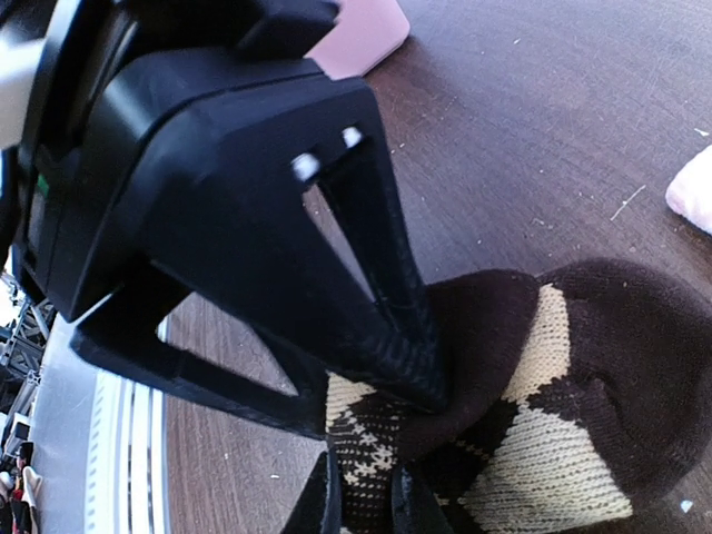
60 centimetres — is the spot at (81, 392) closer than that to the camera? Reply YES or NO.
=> YES
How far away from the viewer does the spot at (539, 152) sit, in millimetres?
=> Close to 130 millimetres.
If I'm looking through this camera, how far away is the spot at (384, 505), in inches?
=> Looks like 2.6 inches.
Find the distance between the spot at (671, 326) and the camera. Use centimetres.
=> 7.2 centimetres, roughly.
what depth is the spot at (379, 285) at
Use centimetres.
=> The depth is 8.3 centimetres.
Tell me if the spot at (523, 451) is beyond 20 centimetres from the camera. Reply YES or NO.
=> NO
